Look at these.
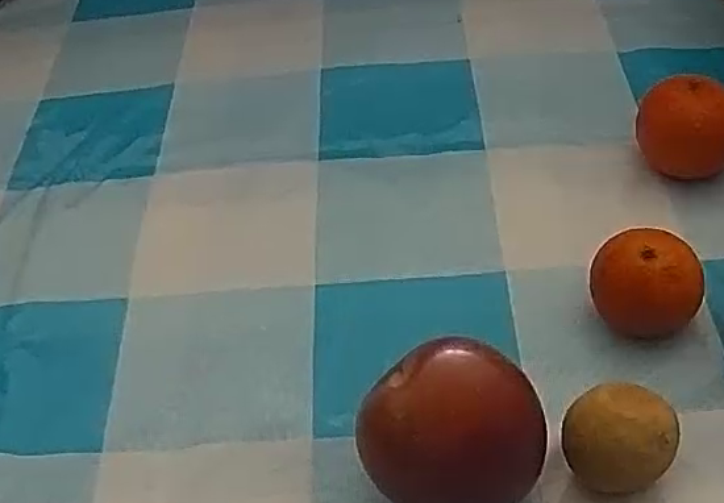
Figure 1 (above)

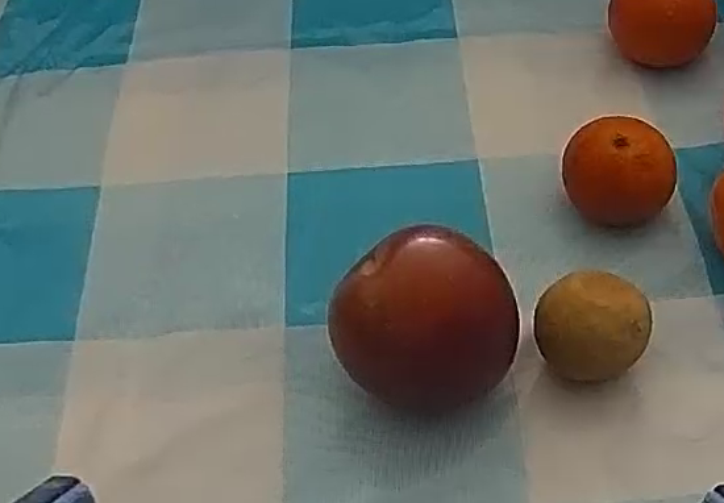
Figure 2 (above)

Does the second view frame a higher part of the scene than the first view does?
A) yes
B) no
B

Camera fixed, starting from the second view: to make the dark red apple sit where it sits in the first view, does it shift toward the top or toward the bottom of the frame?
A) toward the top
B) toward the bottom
B

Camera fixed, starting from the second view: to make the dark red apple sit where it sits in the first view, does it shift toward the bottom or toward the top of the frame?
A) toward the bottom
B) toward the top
A

